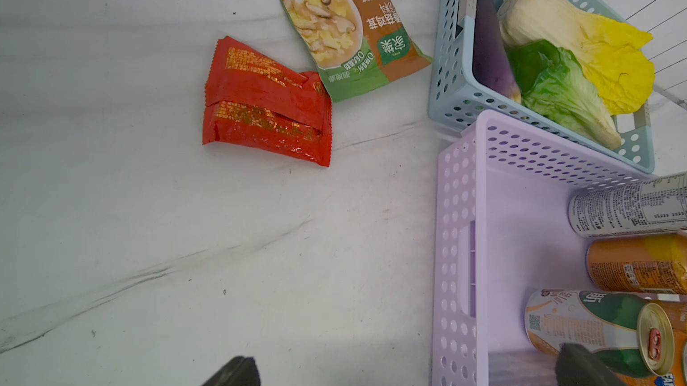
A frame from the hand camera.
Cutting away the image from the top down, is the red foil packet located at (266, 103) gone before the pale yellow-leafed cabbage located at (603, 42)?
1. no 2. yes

1. no

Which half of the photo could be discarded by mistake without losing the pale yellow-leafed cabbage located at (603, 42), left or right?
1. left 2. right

1. left

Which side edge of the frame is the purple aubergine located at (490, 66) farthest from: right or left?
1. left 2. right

1. left

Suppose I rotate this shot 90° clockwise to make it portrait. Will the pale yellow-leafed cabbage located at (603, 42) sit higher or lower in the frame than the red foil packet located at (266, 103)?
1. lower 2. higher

1. lower

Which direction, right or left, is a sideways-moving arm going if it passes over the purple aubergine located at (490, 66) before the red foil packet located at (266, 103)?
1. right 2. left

2. left

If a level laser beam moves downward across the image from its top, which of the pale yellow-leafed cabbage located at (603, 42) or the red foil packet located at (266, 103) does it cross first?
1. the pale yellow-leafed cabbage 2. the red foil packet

1. the pale yellow-leafed cabbage

